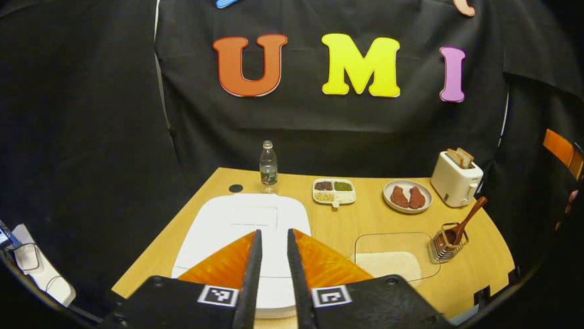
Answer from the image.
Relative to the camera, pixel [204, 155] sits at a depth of 97.2 centimeters.
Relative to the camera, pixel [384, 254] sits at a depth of 47.2 centimeters.
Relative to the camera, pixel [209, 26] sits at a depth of 67.5 centimeters.
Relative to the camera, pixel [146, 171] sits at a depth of 80.4 centimeters.
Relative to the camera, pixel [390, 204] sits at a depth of 65.7 centimeters.
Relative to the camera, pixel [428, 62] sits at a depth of 67.8 centimeters.
